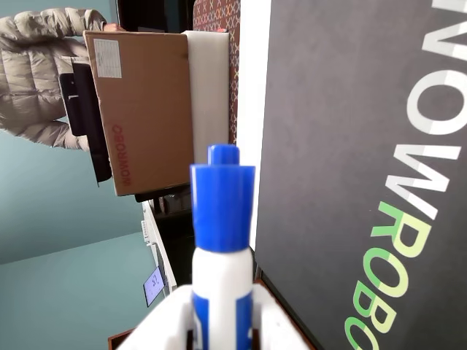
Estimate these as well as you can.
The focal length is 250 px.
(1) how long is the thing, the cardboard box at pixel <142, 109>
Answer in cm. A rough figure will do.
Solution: 37
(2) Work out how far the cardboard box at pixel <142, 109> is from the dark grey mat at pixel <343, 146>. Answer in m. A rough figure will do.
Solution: 0.49
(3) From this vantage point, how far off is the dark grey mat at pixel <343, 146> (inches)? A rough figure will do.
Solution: 9
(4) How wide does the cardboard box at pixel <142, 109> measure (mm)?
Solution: 200
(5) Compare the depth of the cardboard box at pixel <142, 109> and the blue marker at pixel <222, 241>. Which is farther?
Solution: cardboard box
